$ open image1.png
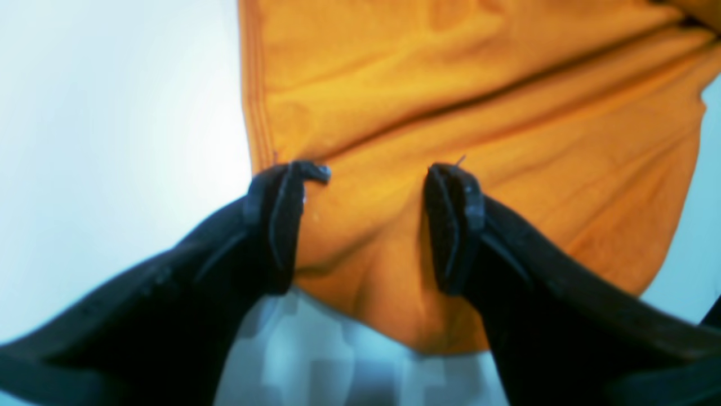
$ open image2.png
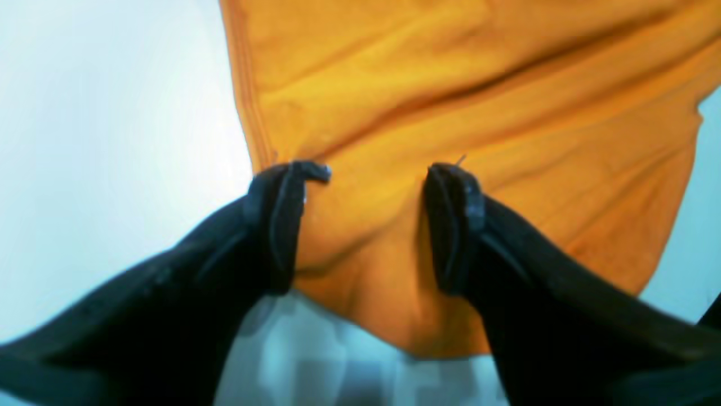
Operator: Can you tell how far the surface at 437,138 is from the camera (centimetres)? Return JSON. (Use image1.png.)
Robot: {"estimate_cm": 13}
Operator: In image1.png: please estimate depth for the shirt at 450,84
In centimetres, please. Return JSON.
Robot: {"estimate_cm": 13}
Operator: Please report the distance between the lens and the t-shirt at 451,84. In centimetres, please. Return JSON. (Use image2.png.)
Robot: {"estimate_cm": 12}
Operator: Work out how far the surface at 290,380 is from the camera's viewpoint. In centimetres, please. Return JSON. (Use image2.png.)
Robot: {"estimate_cm": 13}
